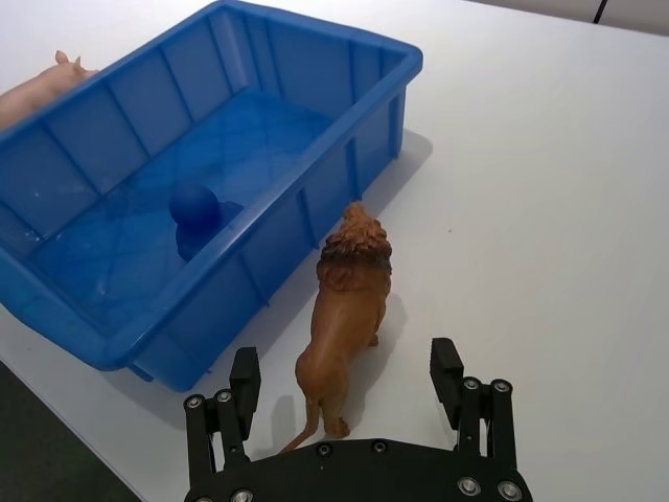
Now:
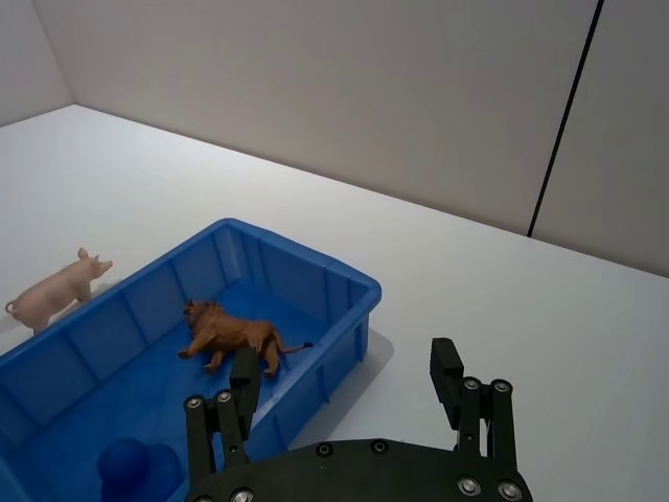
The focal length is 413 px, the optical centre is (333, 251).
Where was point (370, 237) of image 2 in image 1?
[398, 37]
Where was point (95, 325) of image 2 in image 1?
[81, 122]
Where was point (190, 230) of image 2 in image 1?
hidden
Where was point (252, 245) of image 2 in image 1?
[258, 30]
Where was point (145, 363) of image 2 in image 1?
[149, 174]
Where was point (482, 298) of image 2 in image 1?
[536, 91]
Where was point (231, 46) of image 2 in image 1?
out of view
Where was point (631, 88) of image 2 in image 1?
out of view
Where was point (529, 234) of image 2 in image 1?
[596, 21]
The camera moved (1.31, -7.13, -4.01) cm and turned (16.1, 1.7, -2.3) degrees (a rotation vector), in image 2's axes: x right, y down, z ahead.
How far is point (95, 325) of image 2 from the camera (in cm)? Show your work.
In image 1: (81, 122)
Lens distortion: small
Without the rotation = (81, 122) rotated by (-16.1, -1.7, 2.3) degrees = (80, 231)
Shift in y = 231 − 325 = -94 px
Pixels from centre = 231 − 251 = -20 px
Depth = (focal length × move down − pixels from centre × move ahead) ÷ shift = (413 × (-7.13) − (-20) × (-4.01)) ÷ (-94) = (-2944.69 − 80.2) ÷ (-94) = -3024.89 ÷ (-94) = 32.2 cm
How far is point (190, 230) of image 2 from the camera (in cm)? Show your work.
In image 1: hidden, so can't triangulate
Depth by eye ≈ 51.3 cm
